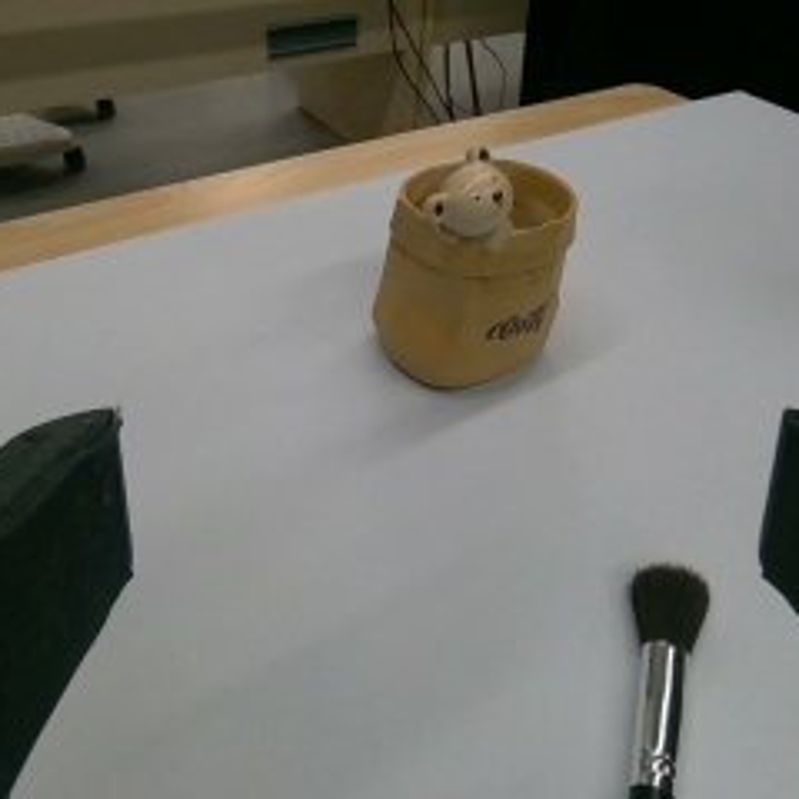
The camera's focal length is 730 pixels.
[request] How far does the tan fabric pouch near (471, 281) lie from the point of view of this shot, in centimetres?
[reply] ~28.8 centimetres
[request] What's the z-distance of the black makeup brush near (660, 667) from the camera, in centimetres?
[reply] ~22.0 centimetres
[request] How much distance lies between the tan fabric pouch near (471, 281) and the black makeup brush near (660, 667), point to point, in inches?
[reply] ~6.1 inches
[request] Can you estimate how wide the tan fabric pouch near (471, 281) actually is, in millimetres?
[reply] ~76 millimetres
